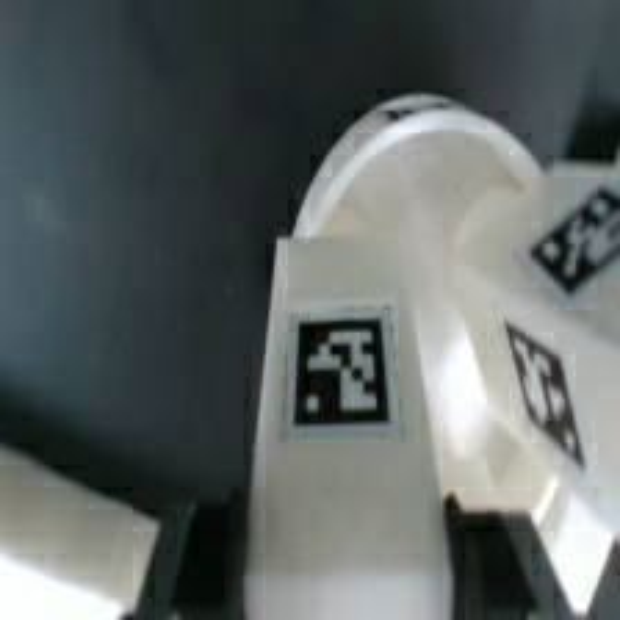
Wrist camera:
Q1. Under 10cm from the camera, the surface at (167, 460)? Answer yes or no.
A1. No.

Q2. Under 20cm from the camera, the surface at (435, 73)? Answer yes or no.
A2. Yes.

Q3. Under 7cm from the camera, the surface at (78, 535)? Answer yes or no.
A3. No.

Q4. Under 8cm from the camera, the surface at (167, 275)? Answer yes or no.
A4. No.

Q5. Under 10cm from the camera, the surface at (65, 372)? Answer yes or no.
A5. No.

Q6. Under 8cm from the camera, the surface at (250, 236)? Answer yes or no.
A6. No.

